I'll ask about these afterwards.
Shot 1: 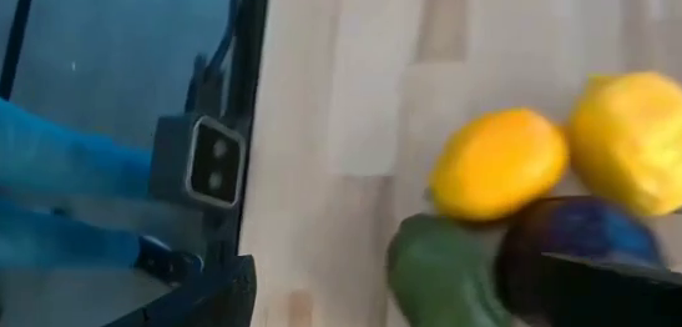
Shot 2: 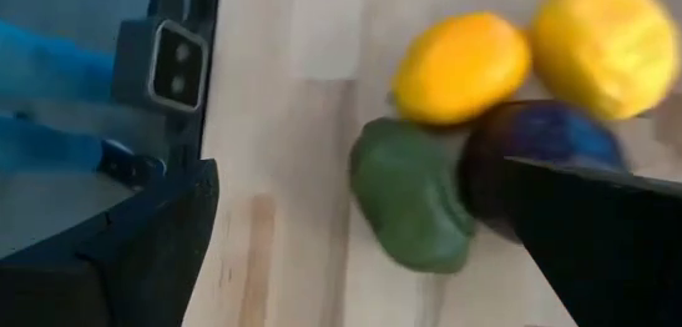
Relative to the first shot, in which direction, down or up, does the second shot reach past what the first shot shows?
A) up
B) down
B
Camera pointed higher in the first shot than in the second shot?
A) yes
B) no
A
